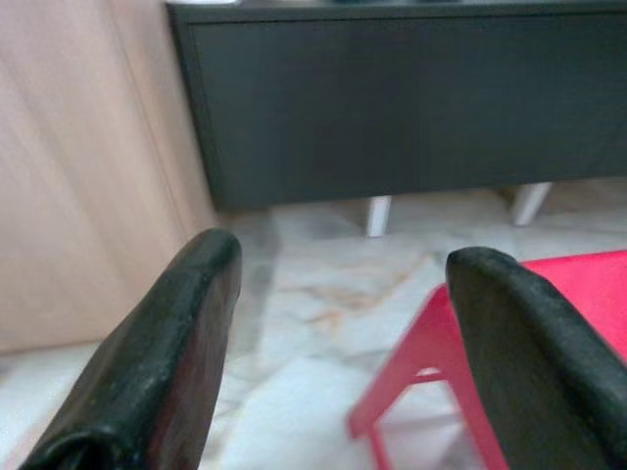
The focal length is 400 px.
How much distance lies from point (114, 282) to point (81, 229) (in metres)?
0.114

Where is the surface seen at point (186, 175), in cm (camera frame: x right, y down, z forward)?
(-18.1, -8.5, 55.1)

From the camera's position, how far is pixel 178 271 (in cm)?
7.5

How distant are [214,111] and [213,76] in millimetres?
54

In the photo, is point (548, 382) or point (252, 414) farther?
point (252, 414)

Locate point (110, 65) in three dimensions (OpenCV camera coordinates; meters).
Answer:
(-0.196, -0.163, 0.373)

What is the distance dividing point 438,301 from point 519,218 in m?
0.828

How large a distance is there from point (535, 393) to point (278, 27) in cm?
56.9

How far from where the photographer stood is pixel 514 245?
101.3cm

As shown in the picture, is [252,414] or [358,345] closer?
[252,414]

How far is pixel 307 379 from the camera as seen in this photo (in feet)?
2.446

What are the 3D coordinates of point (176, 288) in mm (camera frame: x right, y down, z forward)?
(-24, 9, 69)

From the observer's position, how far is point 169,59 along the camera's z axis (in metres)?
0.514

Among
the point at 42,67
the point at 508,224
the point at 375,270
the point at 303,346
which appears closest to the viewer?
the point at 42,67

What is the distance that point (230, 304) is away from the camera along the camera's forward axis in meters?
0.095

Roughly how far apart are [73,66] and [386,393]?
501 mm

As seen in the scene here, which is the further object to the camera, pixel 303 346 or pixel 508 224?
pixel 508 224

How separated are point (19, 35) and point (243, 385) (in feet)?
1.992

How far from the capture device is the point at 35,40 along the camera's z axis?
1.148 ft

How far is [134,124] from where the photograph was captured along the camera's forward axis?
0.420 meters

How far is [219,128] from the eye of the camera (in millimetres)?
628

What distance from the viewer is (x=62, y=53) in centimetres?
36.0

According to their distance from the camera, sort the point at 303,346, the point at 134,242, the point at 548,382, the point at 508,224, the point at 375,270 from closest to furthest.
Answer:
the point at 548,382
the point at 134,242
the point at 303,346
the point at 375,270
the point at 508,224
